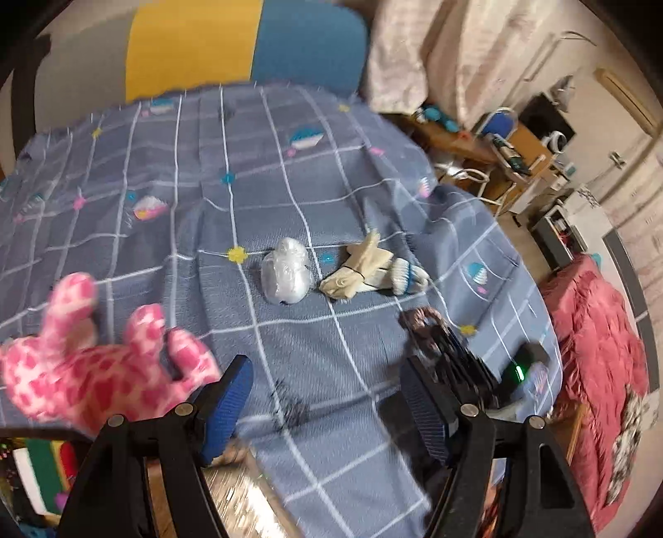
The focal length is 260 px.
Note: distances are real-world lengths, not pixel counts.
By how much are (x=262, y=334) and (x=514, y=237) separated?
87.75 inches

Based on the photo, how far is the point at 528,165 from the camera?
4.304 feet

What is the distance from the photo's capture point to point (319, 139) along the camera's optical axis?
1.449 ft

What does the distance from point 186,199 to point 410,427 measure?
482mm

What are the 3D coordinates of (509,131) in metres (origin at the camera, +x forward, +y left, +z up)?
(1.265, -1.388, 1.193)

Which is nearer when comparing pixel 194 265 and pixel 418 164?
pixel 194 265

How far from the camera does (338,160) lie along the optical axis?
0.440 metres

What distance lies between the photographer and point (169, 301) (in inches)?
9.86

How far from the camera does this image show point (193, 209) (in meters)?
0.313

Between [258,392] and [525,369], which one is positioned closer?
[525,369]

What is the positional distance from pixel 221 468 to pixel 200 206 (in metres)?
0.327

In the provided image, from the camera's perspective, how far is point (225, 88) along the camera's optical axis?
0.476 meters

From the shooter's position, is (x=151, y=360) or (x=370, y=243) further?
(x=370, y=243)

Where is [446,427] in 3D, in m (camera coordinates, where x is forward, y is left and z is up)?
(0.066, -0.038, -0.044)

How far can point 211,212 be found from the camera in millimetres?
333

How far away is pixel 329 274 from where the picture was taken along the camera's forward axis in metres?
0.347

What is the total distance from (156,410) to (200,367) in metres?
0.075
